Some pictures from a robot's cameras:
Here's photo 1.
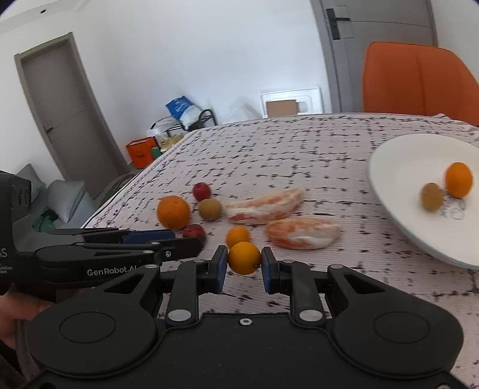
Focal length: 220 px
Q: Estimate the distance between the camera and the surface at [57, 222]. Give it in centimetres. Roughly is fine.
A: 124
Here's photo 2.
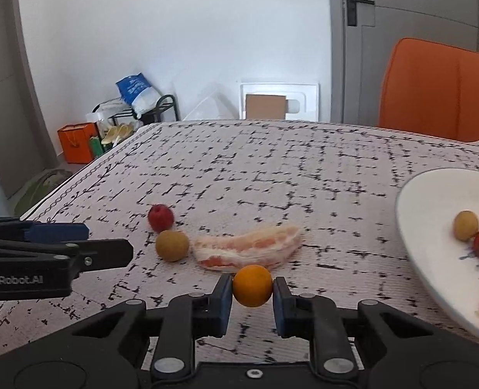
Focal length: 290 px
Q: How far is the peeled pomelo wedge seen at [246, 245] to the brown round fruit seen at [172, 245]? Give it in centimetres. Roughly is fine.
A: 6
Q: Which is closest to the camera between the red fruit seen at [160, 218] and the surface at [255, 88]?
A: red fruit seen at [160, 218]
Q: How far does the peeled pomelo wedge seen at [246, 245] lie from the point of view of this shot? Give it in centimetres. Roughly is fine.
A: 21
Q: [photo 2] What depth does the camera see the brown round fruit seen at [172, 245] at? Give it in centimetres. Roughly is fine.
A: 22
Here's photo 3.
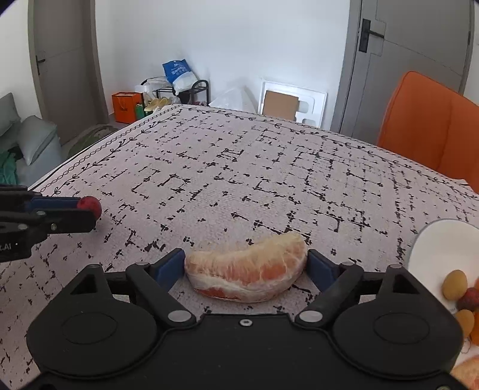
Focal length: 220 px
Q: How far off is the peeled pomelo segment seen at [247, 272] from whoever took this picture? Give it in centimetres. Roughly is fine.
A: 12
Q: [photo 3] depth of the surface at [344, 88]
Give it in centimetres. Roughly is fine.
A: 124
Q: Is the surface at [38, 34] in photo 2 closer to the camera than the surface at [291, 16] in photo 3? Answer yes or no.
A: no
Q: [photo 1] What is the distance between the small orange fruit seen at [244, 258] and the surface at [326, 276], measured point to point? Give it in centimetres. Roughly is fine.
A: 5
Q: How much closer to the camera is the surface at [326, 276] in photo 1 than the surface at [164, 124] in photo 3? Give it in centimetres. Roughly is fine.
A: 26
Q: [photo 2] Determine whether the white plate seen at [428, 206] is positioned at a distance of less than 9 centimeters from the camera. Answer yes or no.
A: no
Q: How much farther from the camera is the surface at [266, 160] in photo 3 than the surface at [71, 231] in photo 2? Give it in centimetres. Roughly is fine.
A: 7
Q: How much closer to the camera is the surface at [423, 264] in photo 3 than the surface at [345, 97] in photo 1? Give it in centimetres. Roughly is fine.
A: 125
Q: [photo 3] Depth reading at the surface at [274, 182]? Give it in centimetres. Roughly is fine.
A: 23
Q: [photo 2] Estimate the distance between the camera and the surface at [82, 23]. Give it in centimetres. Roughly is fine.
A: 171
